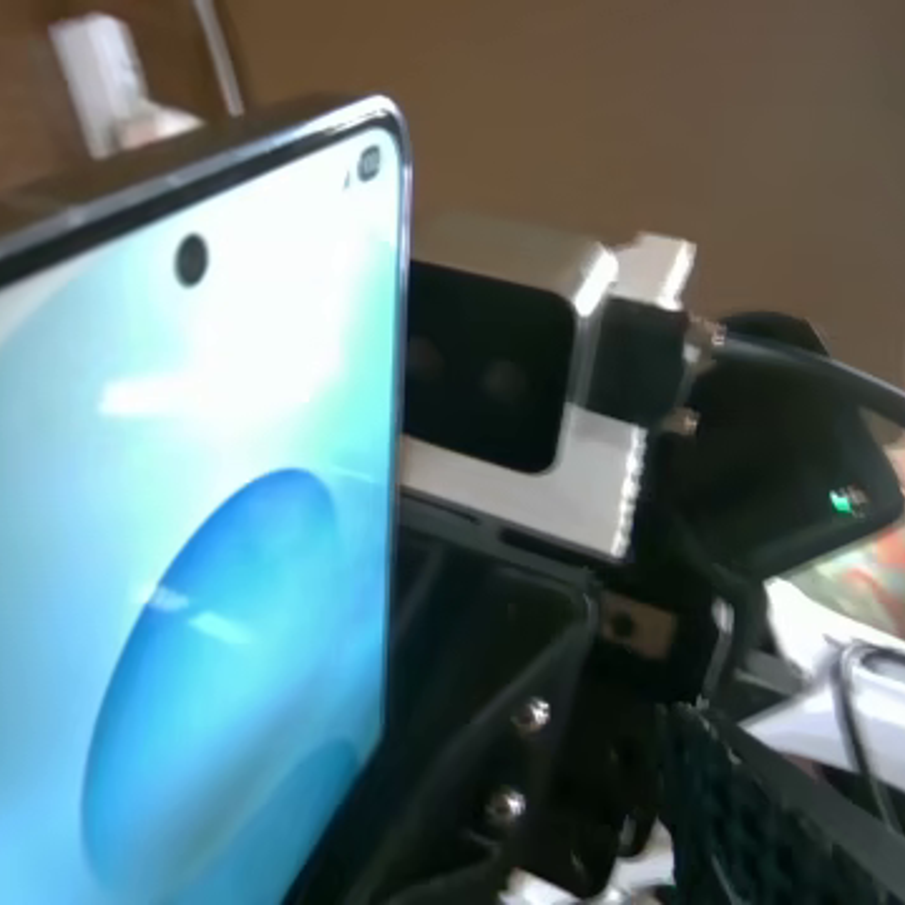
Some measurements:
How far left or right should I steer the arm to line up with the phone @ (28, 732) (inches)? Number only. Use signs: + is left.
+1.1
